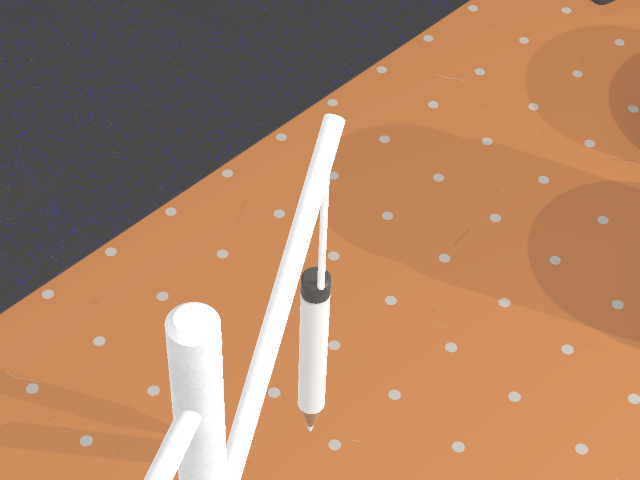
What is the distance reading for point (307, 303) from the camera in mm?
481

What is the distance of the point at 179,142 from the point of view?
168.1cm

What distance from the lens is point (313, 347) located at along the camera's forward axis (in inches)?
19.64

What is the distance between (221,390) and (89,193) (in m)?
1.32

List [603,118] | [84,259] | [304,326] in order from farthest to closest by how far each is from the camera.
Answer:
[603,118]
[84,259]
[304,326]

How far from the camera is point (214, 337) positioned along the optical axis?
0.31m

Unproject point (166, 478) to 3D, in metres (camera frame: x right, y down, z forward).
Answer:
(-0.034, 0.053, 0.314)

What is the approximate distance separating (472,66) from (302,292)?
0.939ft

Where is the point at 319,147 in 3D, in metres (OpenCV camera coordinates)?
(0.000, -0.028, 0.421)

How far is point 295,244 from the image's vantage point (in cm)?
41.2

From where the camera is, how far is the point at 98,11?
1.83 meters

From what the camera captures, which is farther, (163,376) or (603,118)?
(603,118)

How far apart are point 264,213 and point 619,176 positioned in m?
0.17

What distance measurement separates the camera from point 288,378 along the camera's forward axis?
598 mm

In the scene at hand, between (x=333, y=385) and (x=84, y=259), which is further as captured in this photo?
(x=84, y=259)

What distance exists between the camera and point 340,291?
63.0 cm

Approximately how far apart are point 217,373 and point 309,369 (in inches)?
7.45

